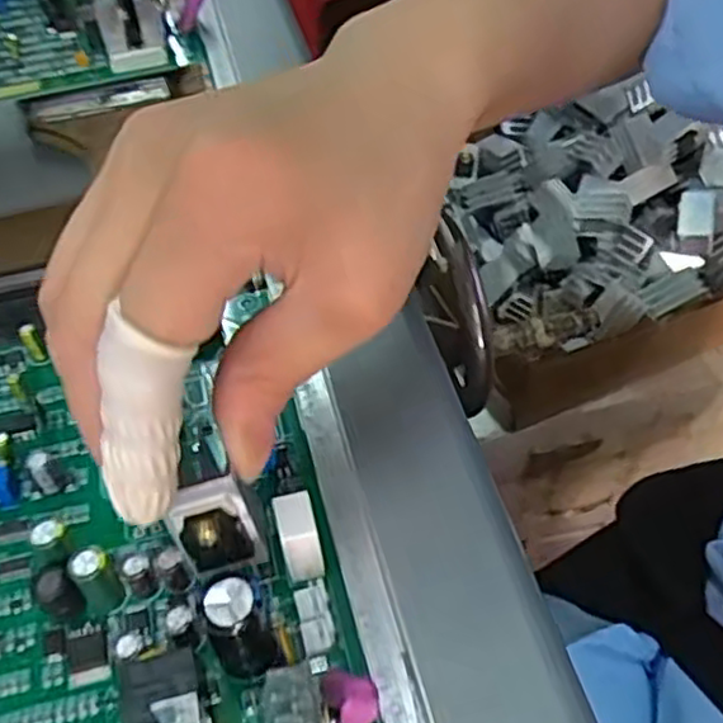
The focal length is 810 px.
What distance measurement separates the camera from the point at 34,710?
0.203 meters

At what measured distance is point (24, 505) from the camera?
0.241 metres

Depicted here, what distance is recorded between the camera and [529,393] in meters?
0.513

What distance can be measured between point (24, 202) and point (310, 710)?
413 mm

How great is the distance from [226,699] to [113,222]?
4.77 inches

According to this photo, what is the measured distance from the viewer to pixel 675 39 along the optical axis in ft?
0.943

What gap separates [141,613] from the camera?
21.8 centimetres

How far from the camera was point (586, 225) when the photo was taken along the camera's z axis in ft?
1.899

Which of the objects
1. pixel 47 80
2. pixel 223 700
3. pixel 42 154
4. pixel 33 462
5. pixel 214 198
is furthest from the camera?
pixel 42 154

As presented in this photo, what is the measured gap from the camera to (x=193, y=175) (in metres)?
0.157

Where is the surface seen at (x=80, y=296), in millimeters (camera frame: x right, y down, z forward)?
(-61, -14, 174)

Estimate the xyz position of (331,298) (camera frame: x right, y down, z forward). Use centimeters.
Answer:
(-0.7, -1.4, 18.4)

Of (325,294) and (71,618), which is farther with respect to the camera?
(71,618)

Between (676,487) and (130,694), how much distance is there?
36.7 cm

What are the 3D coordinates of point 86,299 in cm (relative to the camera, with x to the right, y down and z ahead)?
(-5.9, -1.3, 17.2)

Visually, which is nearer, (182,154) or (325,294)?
(182,154)

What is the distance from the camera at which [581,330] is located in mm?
431

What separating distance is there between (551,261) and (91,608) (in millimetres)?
437

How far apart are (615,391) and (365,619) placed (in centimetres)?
39.4

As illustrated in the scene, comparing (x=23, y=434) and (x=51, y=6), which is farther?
(x=51, y=6)

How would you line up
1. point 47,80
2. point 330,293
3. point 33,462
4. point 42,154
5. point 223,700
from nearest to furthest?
point 330,293
point 223,700
point 33,462
point 47,80
point 42,154

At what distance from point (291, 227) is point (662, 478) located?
1.246 ft

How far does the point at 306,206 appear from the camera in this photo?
16.7 cm
